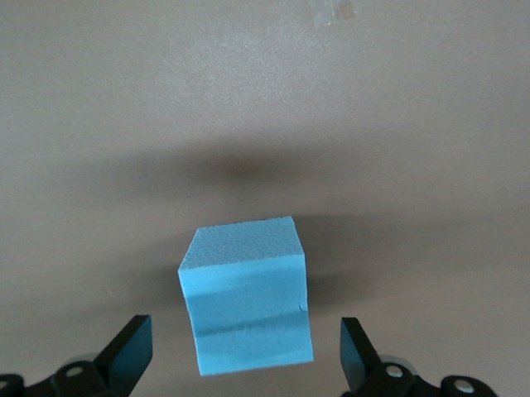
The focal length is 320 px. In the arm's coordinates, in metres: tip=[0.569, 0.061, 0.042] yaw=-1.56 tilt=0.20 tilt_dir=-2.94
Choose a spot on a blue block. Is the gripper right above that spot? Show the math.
Blue block: pixel (242, 270)
Going straight down, the gripper lands at: (247, 323)
Gap right in the image: about -0.001 m
Gap up in the image: about 0.033 m
Image right, in the arm's axes = (cos(yaw), sin(yaw)) = (cos(-1.56), sin(-1.56)) = (0.011, -1.000)
Image up, in the arm's axes = (-sin(yaw), cos(yaw)) = (1.000, 0.011)
Move = gap right * image right + gap up * image up = -0.001 * (0.011, -1.000) + 0.033 * (1.000, 0.011) = (0.033, 0.001) m
Goal = tip + move = (0.569, 0.061) + (0.033, 0.001) = (0.602, 0.062) m
Length of the move = sqrt(0.033^2 + 0.001^2) = 0.033 m
Lined up (within 0.02 m)? 0.033 >= 0.02, so no
